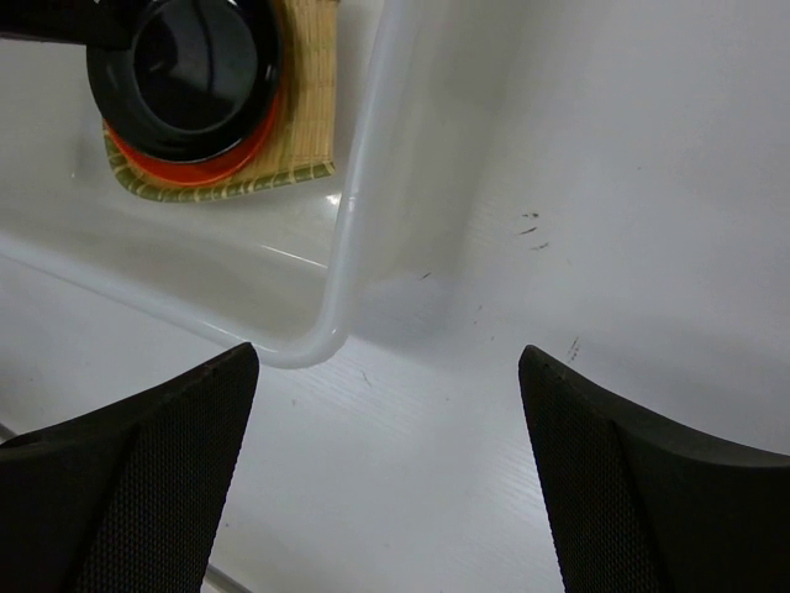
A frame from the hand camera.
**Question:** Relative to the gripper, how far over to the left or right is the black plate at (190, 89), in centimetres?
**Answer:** 16.1 centimetres to the left or so.

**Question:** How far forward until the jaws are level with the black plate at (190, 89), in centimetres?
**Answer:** 27.3 centimetres in the pointing direction.

